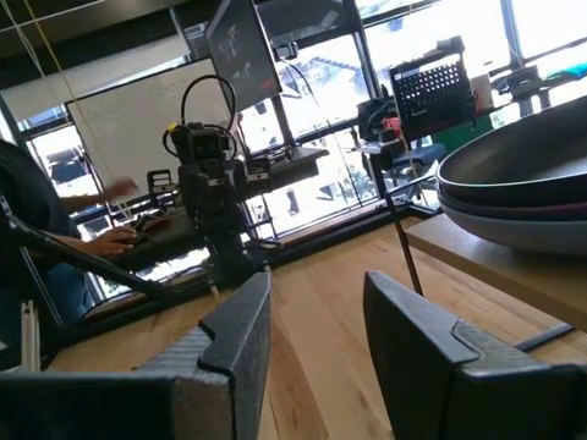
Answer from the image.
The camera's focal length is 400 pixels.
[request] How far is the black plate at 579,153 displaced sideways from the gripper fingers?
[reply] 20.6 cm to the right
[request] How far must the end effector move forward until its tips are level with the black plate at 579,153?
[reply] 19.0 cm
